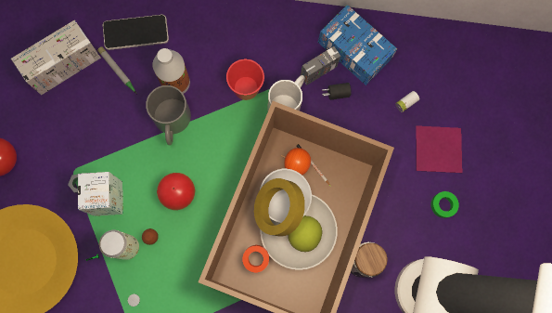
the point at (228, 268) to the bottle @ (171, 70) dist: 0.44 meters
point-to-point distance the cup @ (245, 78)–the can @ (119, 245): 0.47 meters
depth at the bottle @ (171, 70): 1.24 meters
